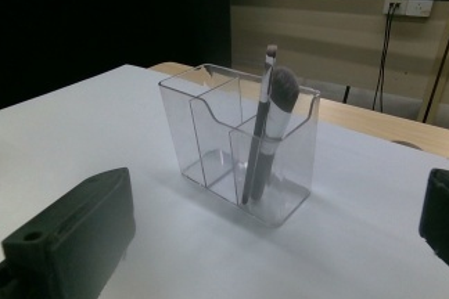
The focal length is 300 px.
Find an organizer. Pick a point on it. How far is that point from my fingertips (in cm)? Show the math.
Where the fingertips would meet: pixel (272, 175), depth: about 11.2 cm
Organizer: pixel (222, 132), depth: about 22.9 cm
Forward = object depth - fingertip depth = 22.9 - 11.2 = 11.7 cm
Right of the fingertips: about -2.9 cm
Down from the fingertips: about -2.6 cm
Distance = sqrt(forward^2 + right^2 + down^2) = sqrt(11.7^2 + (-2.9)^2 + (-2.6)^2) = 12.3 cm
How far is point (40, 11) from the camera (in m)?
0.774
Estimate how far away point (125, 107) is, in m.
0.456
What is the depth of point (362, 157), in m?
0.321
